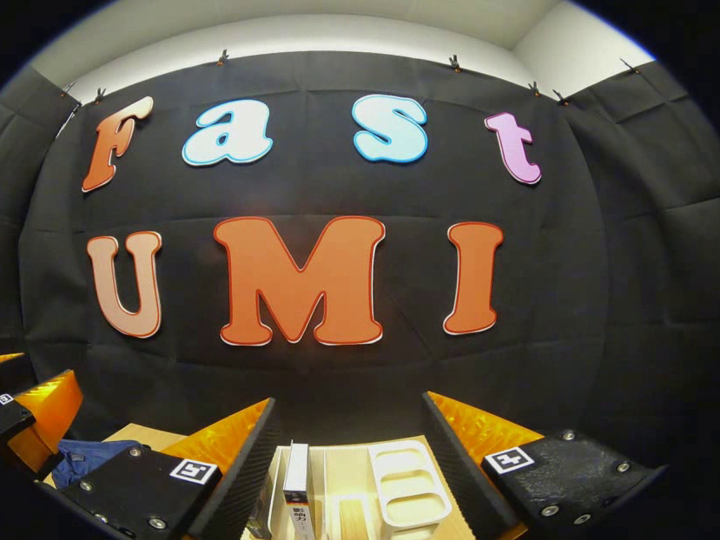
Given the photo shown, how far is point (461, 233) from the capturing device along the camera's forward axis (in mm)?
611

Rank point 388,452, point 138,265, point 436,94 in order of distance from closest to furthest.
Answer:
point 388,452
point 138,265
point 436,94

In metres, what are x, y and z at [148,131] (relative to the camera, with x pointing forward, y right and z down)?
(0.512, -0.567, -0.442)

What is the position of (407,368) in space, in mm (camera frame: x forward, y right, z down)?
(621, 116, 262)

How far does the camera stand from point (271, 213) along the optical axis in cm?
55.9

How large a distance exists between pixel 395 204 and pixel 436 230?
111 millimetres

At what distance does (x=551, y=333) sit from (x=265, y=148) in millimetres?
962

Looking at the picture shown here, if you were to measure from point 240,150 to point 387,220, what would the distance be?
15.31 inches

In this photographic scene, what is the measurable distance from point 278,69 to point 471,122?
1.870ft

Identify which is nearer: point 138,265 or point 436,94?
point 138,265

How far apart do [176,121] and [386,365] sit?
89.5 centimetres

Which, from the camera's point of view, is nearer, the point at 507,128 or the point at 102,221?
the point at 102,221

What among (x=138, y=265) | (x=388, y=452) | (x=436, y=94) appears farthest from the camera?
(x=436, y=94)

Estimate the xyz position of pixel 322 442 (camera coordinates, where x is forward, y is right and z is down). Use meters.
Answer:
(0.632, -0.092, 0.536)

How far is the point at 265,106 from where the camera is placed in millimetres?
571

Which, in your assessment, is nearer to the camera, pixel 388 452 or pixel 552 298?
pixel 388 452

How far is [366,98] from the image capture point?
24.06 inches

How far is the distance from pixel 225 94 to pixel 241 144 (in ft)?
0.733

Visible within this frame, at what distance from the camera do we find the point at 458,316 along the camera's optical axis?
0.618m

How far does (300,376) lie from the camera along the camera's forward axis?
589 mm

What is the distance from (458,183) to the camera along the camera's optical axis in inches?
24.73

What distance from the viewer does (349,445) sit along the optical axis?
64.2cm

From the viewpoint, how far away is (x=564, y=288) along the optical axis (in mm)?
682
